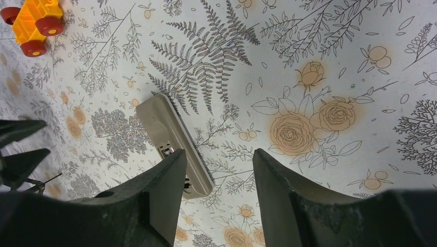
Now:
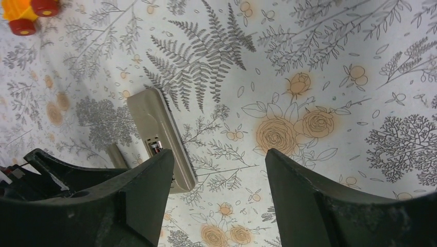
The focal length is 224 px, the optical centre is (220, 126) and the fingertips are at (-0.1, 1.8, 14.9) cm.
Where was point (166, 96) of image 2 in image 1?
[174, 101]
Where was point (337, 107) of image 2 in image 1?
[357, 95]
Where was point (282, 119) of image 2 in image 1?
[296, 114]
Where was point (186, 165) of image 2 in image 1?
[201, 169]
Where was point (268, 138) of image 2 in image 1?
[283, 135]
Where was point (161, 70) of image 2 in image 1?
[165, 75]
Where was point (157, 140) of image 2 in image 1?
[170, 146]
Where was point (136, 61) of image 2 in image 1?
[141, 68]
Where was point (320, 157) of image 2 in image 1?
[343, 151]
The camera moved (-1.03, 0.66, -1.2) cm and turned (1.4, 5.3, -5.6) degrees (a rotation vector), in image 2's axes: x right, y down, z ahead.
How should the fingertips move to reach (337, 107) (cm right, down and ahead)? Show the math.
Match in image 1: (357, 95)
Lens distortion: small
Without the rotation = (357, 95) rotated by (-1.4, -5.3, 5.6) degrees = (332, 114)
Parallax in y = 114 − 107 = 7 px, too small to triangulate
Estimated depth ≈ 19.0 cm
Right of the camera = (x − centre x) × depth ÷ focal length = (337 − 220) × 19.0 ÷ 224 = 9.9 cm
Down from the camera = (y − centre y) × depth ÷ focal length = (107 − 126) × 19.0 ÷ 224 = -1.6 cm
Offset = (right, down, depth) − fingertips = (9.9, -1.6, 19.0) − (-0.1, 1.8, 14.9) = (10.0, -3.4, 4.1) cm
Between the fingers? no
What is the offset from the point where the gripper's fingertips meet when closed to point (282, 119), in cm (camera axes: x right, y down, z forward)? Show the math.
Match in image 1: (296, 114)
Lens distortion: small
Without the rotation = (296, 114) rotated by (-1.4, -5.3, 5.6) degrees = (274, 126)
Parallax in x = 274 − 282 = -8 px, too small to triangulate
Estimated depth ≈ 21.3 cm
Right of the camera = (x − centre x) × depth ÷ focal length = (282 − 220) × 21.3 ÷ 224 = 5.9 cm
Down from the camera = (y − centre y) × depth ÷ focal length = (119 − 126) × 21.3 ÷ 224 = -0.7 cm
Offset = (right, down, depth) − fingertips = (5.9, -0.7, 21.3) − (-0.1, 1.8, 14.9) = (6.0, -2.5, 6.4) cm
Between the fingers? no
